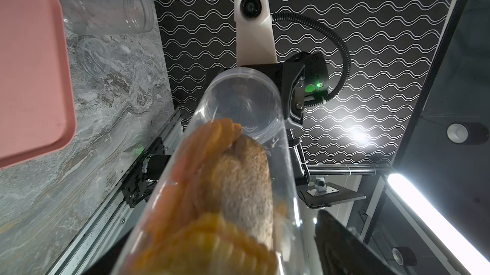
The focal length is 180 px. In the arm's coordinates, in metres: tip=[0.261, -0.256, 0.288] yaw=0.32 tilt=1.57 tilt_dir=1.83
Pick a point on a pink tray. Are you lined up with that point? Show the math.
Pink tray: at (27, 96)
Where the gripper would land if lowered straight down: (239, 220)
Error right in the picture ≈ -0.008 m
Error up in the picture ≈ 0.157 m
Picture right, in the arm's axes = (cos(yaw), sin(yaw)) = (cos(0.32), sin(0.32)) = (0.949, 0.315)
Picture up, in the arm's axes = (-sin(yaw), cos(yaw)) = (-0.315, 0.949)
Move = error right × picture right + error up × picture up = -0.008 × (0.949, 0.315) + 0.157 × (-0.315, 0.949) = (-0.057, 0.146) m
New position = tip + move = (0.261, -0.256) + (-0.057, 0.146) = (0.204, -0.110) m
Distance to move = √((-0.057)² + 0.146²) = 0.157 m
Lined up (within 0.02 m)? 0.157 ≥ 0.02, so no
